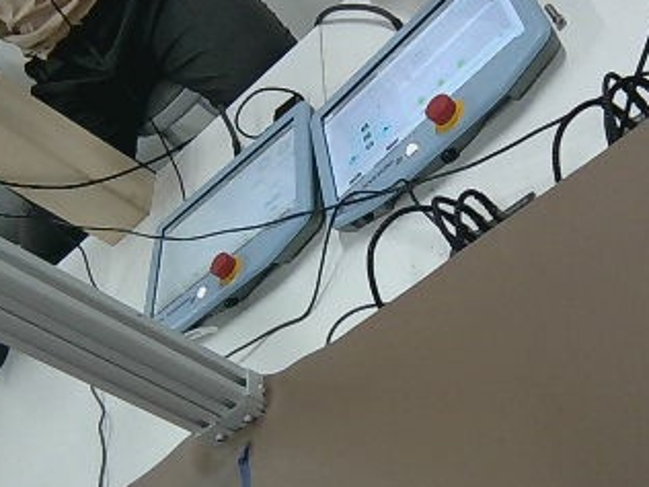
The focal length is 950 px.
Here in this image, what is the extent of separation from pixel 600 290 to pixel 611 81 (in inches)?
7.77

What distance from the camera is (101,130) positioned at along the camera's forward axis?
173.0 centimetres

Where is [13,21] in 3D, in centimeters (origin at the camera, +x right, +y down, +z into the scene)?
(-52.8, -37.8, 166.7)

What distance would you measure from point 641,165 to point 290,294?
0.51 metres

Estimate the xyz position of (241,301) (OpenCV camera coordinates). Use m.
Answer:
(-0.094, 0.066, 1.092)

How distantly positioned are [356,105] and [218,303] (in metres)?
0.27

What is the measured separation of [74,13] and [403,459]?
1275 millimetres

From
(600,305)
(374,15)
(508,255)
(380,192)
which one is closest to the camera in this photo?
(600,305)

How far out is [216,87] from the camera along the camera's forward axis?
1.56 meters

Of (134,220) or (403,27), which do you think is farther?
(134,220)

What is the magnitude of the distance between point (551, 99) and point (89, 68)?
1.05 meters

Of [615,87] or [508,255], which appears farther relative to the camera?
[615,87]

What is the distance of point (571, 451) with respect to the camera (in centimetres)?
51.3

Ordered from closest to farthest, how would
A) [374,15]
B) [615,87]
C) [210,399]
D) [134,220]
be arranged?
[615,87] → [210,399] → [374,15] → [134,220]

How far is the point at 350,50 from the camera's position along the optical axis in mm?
1210

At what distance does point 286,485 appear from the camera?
68.8 cm

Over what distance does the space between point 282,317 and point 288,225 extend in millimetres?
101

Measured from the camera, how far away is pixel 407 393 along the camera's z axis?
63.9cm

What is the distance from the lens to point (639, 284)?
0.53 m

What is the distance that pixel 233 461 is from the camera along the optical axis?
2.468ft

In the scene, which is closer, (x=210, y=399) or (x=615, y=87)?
(x=615, y=87)

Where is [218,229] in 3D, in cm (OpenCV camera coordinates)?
(-12.7, -1.7, 116.6)

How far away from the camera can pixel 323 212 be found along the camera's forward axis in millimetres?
1036
